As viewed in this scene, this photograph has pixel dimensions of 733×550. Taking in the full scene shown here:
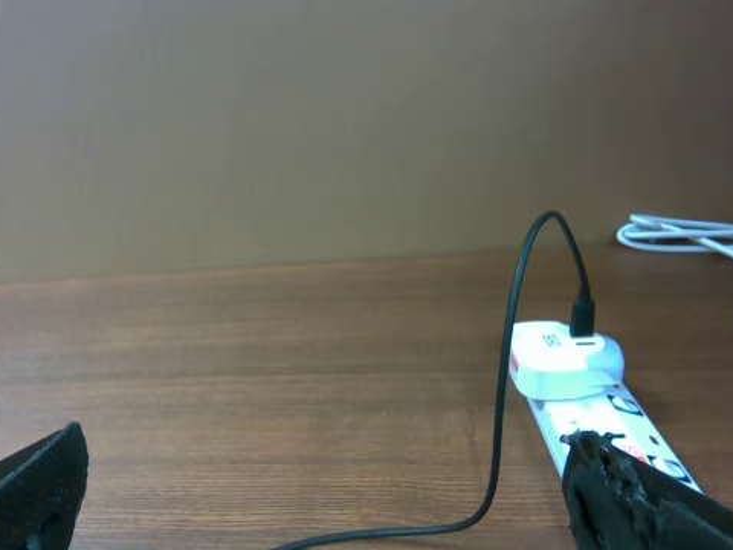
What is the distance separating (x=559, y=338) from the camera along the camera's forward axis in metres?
0.349

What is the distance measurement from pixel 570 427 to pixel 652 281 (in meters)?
0.286

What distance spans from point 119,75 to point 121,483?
43.2 cm

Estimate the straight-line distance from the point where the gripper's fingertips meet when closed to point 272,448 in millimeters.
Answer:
274

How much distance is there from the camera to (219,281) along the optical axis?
59.9cm

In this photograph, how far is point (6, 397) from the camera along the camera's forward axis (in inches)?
16.17

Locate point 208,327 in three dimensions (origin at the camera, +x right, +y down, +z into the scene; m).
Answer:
(-0.164, 0.054, 0.501)

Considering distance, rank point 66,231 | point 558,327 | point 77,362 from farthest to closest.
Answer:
point 66,231, point 77,362, point 558,327

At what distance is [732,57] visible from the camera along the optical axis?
54.3cm

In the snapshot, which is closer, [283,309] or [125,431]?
[125,431]

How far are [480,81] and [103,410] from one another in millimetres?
492

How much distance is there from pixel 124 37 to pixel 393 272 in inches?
15.54

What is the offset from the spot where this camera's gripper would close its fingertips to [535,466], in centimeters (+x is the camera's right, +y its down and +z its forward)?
(11.5, 8.8, 23.0)

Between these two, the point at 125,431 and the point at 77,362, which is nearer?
the point at 125,431

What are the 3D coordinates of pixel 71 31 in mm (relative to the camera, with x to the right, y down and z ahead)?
(-319, -263, 506)

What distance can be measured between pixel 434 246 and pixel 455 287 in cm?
9.4

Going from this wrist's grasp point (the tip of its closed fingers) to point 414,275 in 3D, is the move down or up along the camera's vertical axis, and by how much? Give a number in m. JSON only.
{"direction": "up", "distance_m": 0.034}

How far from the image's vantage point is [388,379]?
41.2 cm

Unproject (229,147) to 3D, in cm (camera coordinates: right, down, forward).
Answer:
(-16.0, -14.9, 56.7)

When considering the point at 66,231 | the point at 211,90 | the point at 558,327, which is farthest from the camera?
the point at 66,231

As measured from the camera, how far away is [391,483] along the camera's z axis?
31.6cm

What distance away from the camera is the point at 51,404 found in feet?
1.317

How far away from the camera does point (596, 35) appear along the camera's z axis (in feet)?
1.738

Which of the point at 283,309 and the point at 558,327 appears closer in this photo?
the point at 558,327

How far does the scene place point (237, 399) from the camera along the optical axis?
0.397m

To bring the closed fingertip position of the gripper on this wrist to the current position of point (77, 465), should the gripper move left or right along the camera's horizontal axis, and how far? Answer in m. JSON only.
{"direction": "left", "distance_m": 0.046}

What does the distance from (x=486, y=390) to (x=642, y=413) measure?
0.342ft
